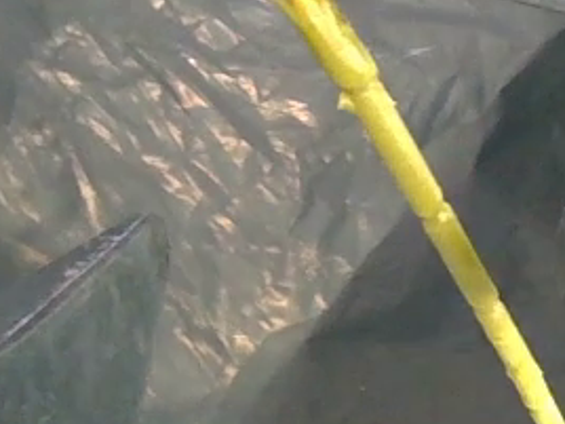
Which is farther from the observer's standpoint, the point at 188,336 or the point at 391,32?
the point at 391,32

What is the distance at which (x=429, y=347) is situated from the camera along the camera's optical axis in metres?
0.35

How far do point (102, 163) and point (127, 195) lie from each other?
0.056 ft

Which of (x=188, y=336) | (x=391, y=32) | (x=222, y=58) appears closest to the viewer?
(x=188, y=336)

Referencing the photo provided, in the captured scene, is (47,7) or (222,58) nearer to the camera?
(47,7)

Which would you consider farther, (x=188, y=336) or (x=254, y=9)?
(x=254, y=9)

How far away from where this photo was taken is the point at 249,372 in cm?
36.4

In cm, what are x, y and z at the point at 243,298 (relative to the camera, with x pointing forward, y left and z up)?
(37.0, 1.6, -3.7)

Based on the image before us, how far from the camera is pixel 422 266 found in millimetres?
390

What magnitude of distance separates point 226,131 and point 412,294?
11.3cm

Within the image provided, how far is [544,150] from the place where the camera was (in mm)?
398

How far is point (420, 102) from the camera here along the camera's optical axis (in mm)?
431

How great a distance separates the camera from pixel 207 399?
35.4cm

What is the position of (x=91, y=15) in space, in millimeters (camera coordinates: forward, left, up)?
(364, 84, 87)

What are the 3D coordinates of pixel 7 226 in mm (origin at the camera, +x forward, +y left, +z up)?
(333, 107, -5)

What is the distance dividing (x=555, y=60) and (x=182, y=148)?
0.22m

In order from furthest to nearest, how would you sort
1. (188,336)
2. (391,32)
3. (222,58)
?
(391,32) > (222,58) > (188,336)

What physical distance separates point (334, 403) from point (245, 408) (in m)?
0.04

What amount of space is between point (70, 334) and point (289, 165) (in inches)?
11.29

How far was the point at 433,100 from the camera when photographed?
434mm

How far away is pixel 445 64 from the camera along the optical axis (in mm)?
442

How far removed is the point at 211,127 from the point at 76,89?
0.06 metres

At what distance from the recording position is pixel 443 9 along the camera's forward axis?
1.472 ft
